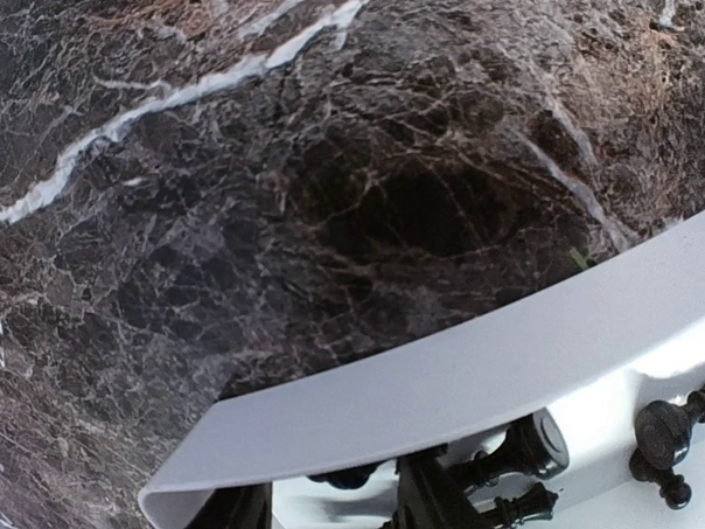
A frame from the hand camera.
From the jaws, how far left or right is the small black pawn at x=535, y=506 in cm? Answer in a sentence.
The side-to-side move that centers the gripper on the small black pawn at x=535, y=506 is 5.8 centimetres right.
